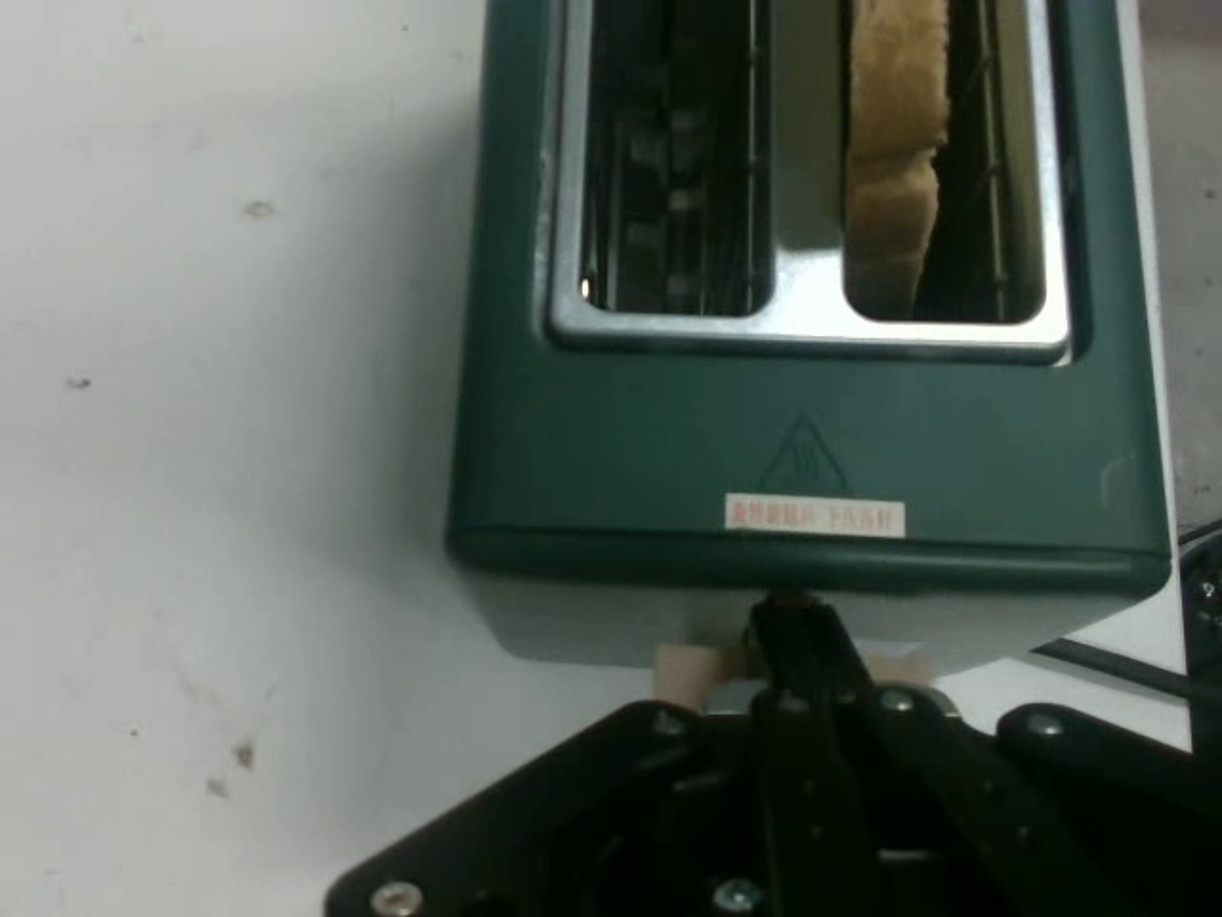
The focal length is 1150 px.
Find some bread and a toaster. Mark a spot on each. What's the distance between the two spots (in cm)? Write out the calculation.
Bread: pixel (898, 151), depth ≈ 21.1 cm
Toaster: pixel (632, 461), depth ≈ 20.4 cm
Offset across the image ≈ 7.4 cm
Depth offset = 21.1 - 20.4 = 0.7 cm
Straight-line distance = sqrt(offset across the image^2 + depth offset^2) = sqrt(7.4^2 + 0.7^2) = 7.4 cm
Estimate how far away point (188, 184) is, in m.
0.390
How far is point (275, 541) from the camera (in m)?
0.358
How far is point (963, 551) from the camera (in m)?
0.200
